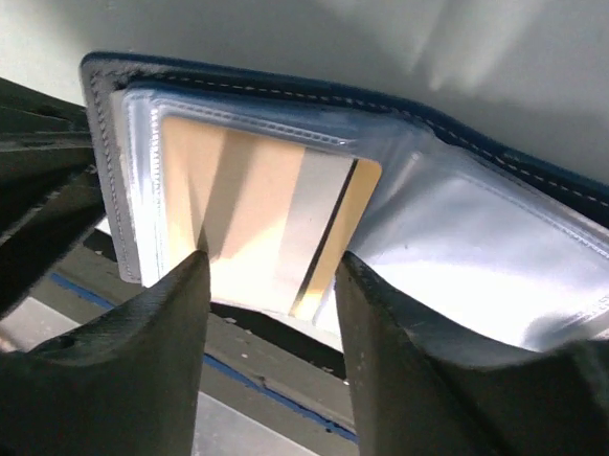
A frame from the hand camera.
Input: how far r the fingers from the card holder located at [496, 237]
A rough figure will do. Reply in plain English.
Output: Around 68 millimetres, I'd say.
